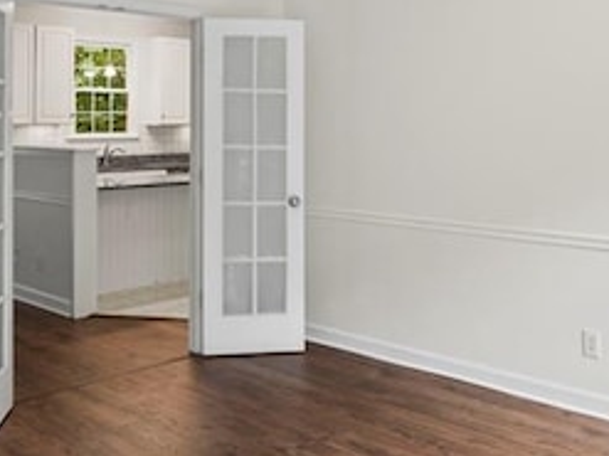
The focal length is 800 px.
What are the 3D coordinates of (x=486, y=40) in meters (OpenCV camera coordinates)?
(0.95, -0.98, 4.04)

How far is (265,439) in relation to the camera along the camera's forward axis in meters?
3.58

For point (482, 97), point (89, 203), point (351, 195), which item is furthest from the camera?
point (89, 203)

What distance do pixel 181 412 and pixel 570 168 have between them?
220 cm

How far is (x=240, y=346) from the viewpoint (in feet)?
16.0

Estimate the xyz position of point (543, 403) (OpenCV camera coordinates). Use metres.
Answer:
(1.19, 0.85, 3.97)

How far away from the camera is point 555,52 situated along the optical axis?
3.77 meters

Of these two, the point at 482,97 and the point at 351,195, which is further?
the point at 351,195

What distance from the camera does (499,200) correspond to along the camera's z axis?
4.08 meters

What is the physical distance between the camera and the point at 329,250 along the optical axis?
16.4 ft

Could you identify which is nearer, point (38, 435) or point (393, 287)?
point (38, 435)

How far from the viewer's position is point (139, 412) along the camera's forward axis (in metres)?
3.94

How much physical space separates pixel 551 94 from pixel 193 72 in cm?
213

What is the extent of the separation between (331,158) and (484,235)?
46.8 inches

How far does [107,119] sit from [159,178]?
138 cm

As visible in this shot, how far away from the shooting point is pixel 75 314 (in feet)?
19.0

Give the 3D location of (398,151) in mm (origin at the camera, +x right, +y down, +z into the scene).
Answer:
(546, -447, 4546)

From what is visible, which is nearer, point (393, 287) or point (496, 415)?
point (496, 415)

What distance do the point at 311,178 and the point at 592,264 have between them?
193cm

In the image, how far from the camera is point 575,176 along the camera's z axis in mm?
3757

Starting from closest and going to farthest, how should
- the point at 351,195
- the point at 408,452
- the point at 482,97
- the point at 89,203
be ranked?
the point at 408,452 → the point at 482,97 → the point at 351,195 → the point at 89,203

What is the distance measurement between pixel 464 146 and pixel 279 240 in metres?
1.32

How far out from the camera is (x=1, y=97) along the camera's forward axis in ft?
12.1
